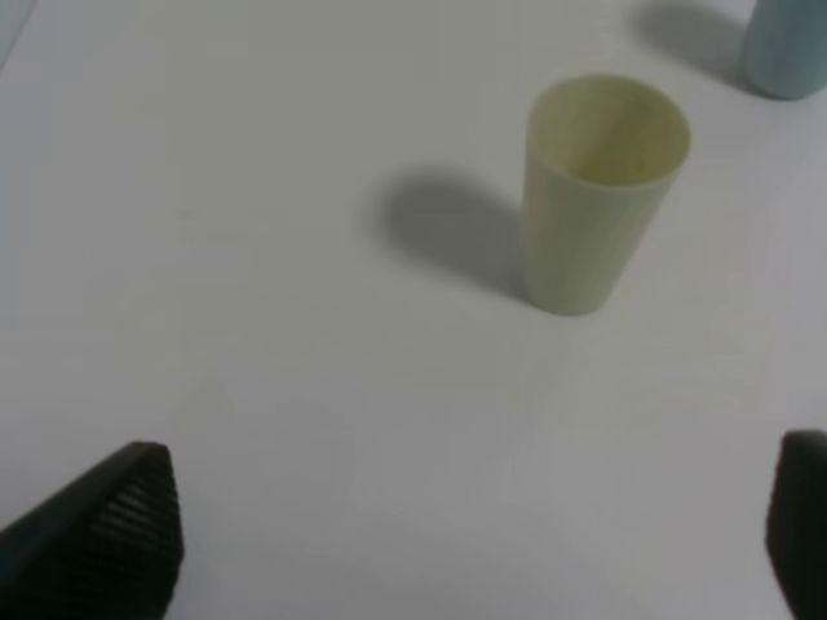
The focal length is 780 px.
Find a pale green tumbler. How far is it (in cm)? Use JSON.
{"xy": [607, 134], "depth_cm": 33.8}
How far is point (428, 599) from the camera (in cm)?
28.9
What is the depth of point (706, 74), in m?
0.500
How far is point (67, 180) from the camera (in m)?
0.417
